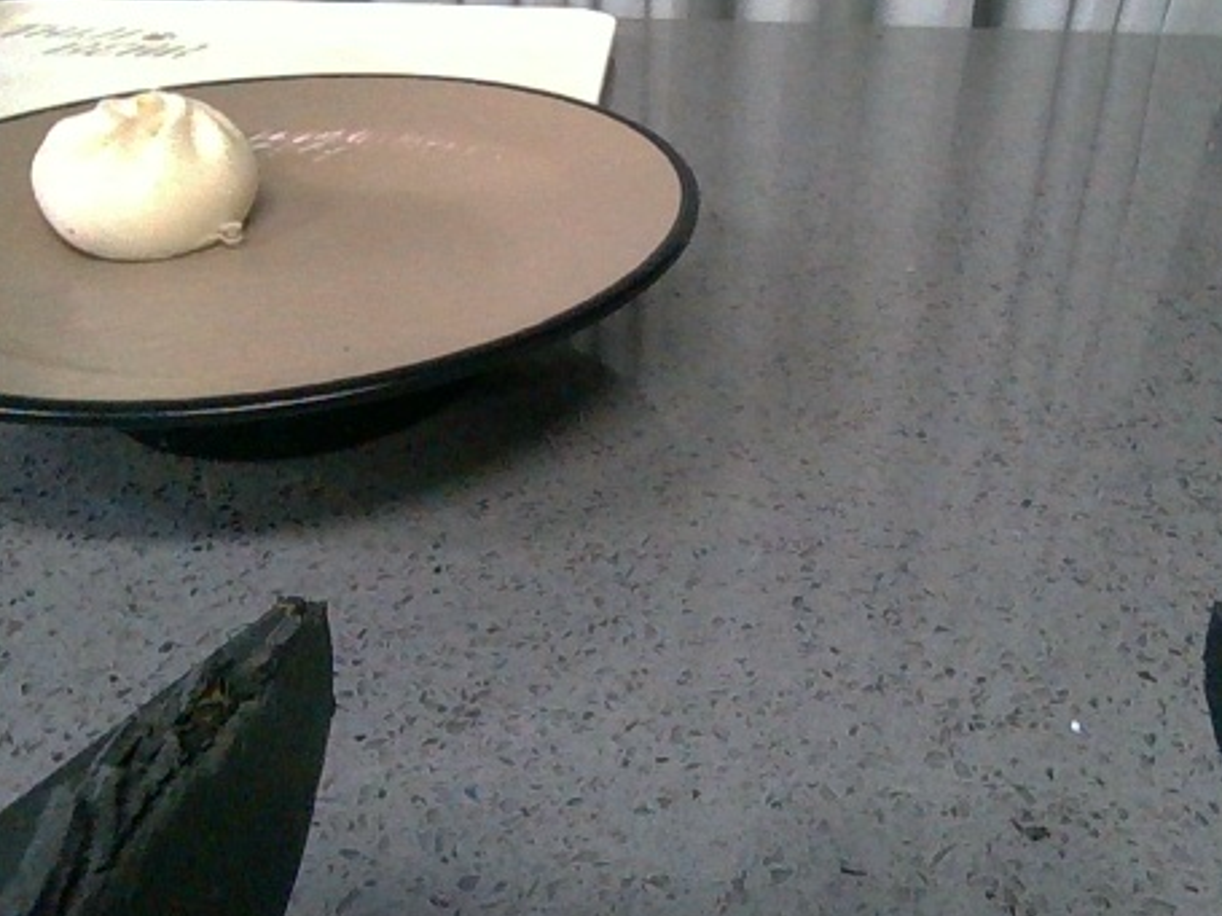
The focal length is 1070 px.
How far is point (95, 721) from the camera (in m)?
0.186
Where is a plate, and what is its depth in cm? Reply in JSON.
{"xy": [474, 272], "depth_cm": 29.4}
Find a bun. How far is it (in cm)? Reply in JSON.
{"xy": [143, 178], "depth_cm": 28.0}
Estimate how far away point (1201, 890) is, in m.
0.162
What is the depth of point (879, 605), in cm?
21.6
